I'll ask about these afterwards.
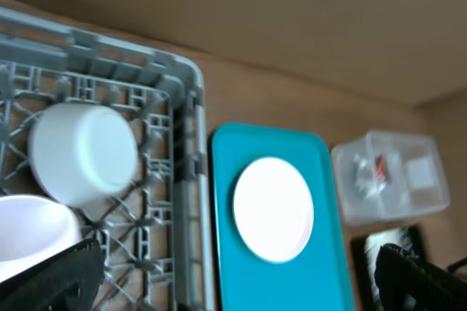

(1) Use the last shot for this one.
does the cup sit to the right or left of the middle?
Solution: left
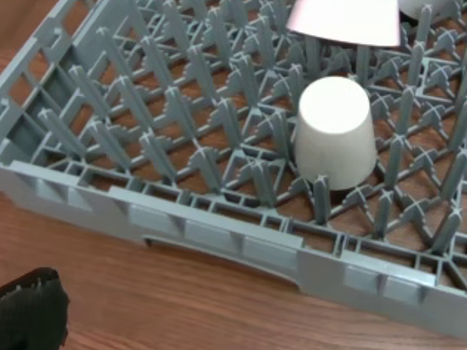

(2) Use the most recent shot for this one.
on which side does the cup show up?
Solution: right
